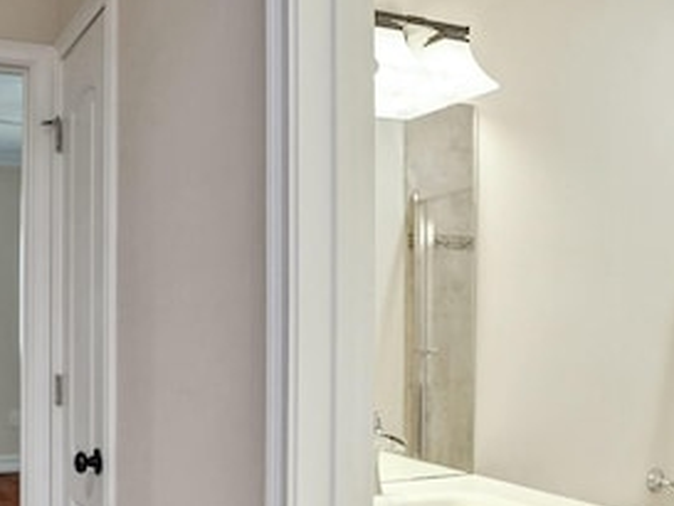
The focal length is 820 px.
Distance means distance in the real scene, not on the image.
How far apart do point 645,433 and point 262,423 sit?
1724 mm

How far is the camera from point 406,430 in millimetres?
2201

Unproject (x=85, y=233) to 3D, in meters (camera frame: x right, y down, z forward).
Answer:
(-0.68, -0.06, 2.14)

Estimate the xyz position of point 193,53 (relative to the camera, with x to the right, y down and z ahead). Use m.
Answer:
(-0.27, -0.37, 1.55)

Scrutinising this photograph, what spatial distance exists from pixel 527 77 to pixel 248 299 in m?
1.44

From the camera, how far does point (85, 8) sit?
214 centimetres

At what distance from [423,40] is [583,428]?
117 centimetres

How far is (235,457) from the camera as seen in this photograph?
4.39ft

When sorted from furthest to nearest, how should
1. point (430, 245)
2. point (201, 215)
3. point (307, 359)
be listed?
1. point (430, 245)
2. point (201, 215)
3. point (307, 359)

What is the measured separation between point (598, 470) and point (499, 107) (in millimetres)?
1067

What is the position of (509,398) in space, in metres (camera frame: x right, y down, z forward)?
(0.45, 0.40, 2.36)

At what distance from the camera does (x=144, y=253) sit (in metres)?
1.75

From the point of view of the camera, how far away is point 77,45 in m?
2.25

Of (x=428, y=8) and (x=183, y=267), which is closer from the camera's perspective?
(x=183, y=267)

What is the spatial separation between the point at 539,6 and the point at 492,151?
0.45m

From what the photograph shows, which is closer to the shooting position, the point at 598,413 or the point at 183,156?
the point at 183,156

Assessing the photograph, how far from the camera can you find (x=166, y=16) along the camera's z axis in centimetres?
168

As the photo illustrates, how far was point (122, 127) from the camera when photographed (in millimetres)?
1902

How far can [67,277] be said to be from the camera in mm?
2299

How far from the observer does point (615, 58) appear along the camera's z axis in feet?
8.67

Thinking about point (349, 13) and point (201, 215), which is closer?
point (349, 13)

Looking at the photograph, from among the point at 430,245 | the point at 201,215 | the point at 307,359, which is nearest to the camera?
the point at 307,359

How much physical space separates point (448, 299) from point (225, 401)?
103cm
